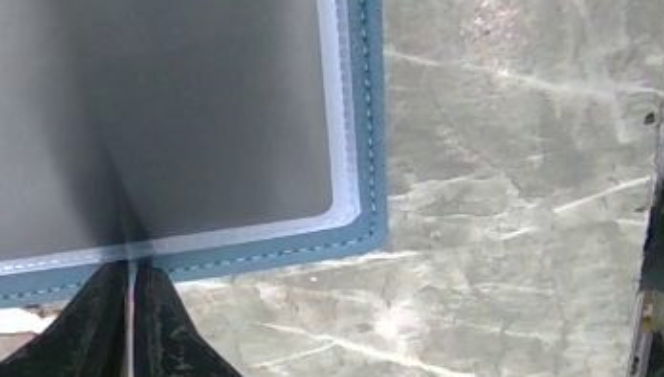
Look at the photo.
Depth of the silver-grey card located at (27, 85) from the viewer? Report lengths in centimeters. 11.8 cm
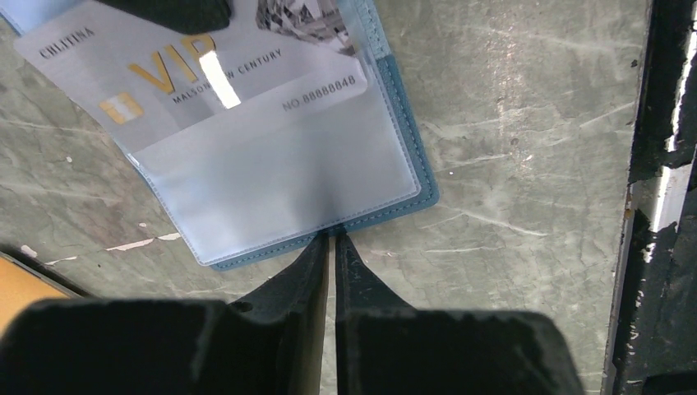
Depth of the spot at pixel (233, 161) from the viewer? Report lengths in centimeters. 12.2 cm
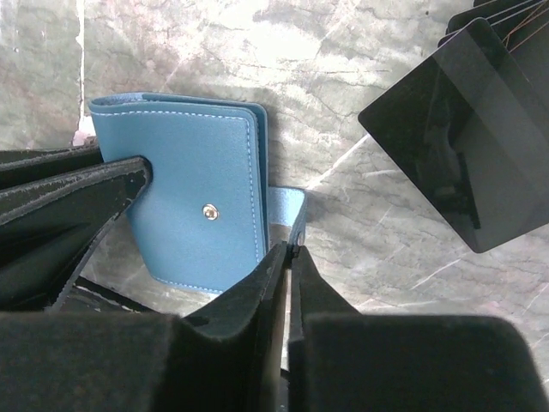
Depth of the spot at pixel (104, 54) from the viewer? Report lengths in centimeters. 17.0 cm
